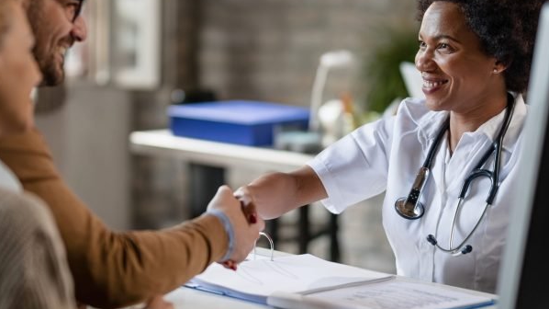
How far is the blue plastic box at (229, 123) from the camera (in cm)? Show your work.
Endpoints: (167, 114), (307, 127)
Physical size ≈ 32.5 cm
Size in pixels = √((307 − 167)² + (127 − 114)²) = 141 px
Focal length ≈ 2160 px
Distance from the camera = focal length × physical size ÷ size in pixels = 2160 × 32.5 ÷ 141 = 497.9 cm
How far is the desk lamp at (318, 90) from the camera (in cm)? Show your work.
Endpoints: (351, 52), (310, 128)
Physical size ≈ 21.0 cm
Size in pixels = √((351 − 310)² + (128 − 52)²) = 86 px
Distance from the camera = focal length × physical size ÷ size in pixels = 2160 × 21.0 ÷ 86 = 527.4 cm
